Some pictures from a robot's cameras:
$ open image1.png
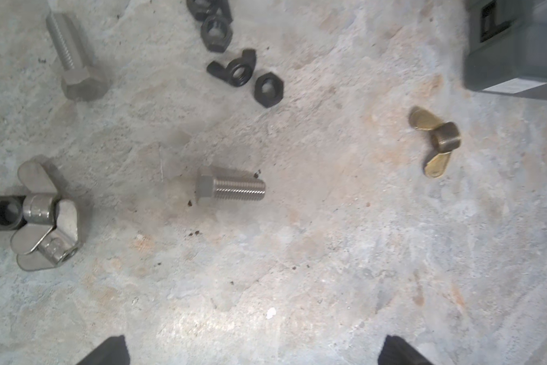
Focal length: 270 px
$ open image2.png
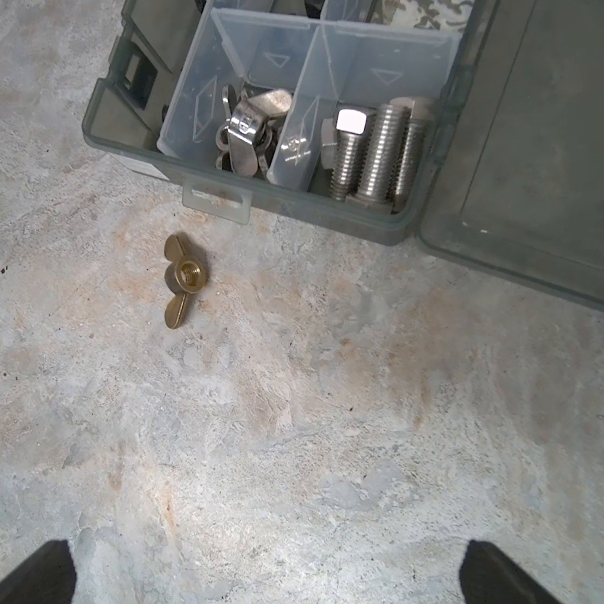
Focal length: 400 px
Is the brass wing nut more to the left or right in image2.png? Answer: left
